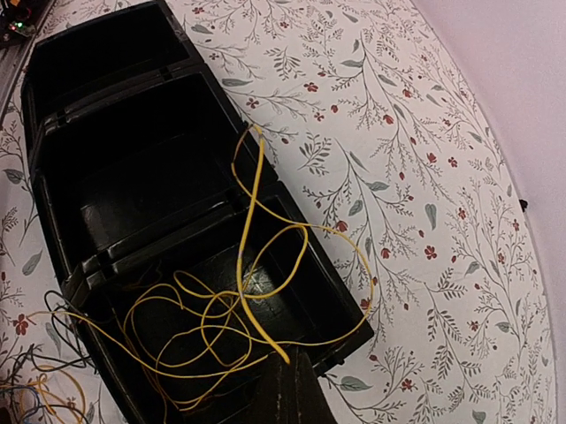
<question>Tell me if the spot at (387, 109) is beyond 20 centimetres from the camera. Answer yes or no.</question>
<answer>Yes</answer>
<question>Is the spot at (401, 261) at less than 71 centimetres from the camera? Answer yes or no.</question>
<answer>Yes</answer>
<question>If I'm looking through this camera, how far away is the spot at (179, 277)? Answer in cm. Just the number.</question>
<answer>23.0</answer>
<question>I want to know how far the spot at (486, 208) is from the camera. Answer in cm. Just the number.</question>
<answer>34.8</answer>
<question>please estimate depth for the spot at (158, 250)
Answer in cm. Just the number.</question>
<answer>16.4</answer>
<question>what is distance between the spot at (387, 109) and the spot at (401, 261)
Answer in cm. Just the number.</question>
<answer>19.8</answer>
